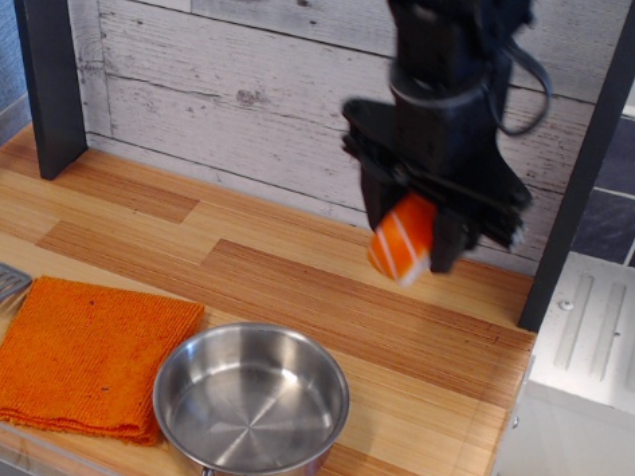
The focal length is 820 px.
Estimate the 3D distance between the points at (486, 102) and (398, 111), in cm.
3.8
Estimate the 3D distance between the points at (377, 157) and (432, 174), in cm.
3.7
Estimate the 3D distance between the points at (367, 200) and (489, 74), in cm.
9.5
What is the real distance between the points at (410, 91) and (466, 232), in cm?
7.8
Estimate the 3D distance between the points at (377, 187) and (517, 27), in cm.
10.3
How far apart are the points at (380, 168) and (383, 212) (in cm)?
3.1
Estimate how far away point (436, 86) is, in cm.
32.6
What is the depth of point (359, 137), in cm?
40.7
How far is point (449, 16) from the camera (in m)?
0.30
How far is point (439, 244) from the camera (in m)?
0.39
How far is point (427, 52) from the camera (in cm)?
31.7
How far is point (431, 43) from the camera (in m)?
0.31
